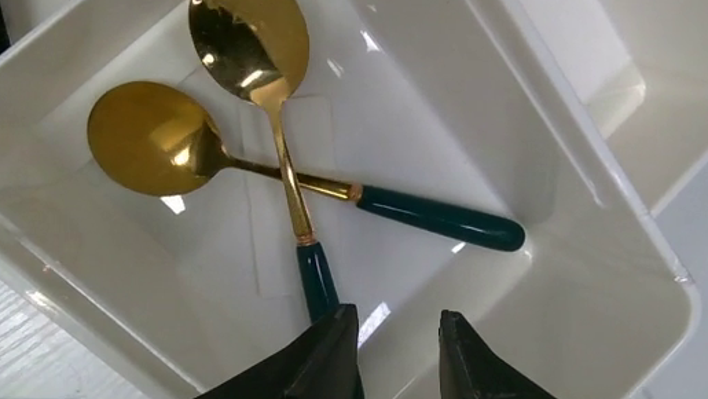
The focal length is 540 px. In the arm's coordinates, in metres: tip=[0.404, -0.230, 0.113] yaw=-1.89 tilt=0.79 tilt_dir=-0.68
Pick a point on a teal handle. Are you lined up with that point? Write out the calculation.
Teal handle: pixel (469, 226)
Spot straight below the gripper: (332, 266)
Error right in the image ≈ 0.060 m
Error up in the image ≈ 0.018 m
Image right, in the arm's axes = (cos(yaw), sin(yaw)) = (cos(-1.89), sin(-1.89)) = (-0.314, -0.949)
Image up, in the arm's axes = (-sin(yaw), cos(yaw)) = (0.949, -0.314)
Move = error right × image right + error up × image up = 0.060 × (-0.314, -0.949) + 0.018 × (0.949, -0.314) = (-0.002, -0.063) m
Target = tip + move = (0.404, -0.230) + (-0.002, -0.063) = (0.402, -0.293) m
Distance to move = √((-0.002)² + (-0.063)²) = 0.063 m
Lined up (within 0.02 m)? 0.063 ≥ 0.02, so no
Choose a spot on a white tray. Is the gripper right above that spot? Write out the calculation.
White tray: pixel (448, 99)
Spot straight below the gripper: (332, 266)
Error right in the image ≈ 0.046 m
Error up in the image ≈ 0.071 m
Image right, in the arm's axes = (cos(yaw), sin(yaw)) = (cos(-1.89), sin(-1.89)) = (-0.314, -0.949)
Image up, in the arm's axes = (-sin(yaw), cos(yaw)) = (0.949, -0.314)
Move = error right × image right + error up × image up = 0.046 × (-0.314, -0.949) + 0.071 × (0.949, -0.314) = (0.053, -0.066) m
Target = tip + move = (0.404, -0.230) + (0.053, -0.066) = (0.457, -0.296) m
Distance to move = √(0.053² + (-0.066)²) = 0.085 m
Lined up (within 0.02 m)? 0.085 ≥ 0.02, so no
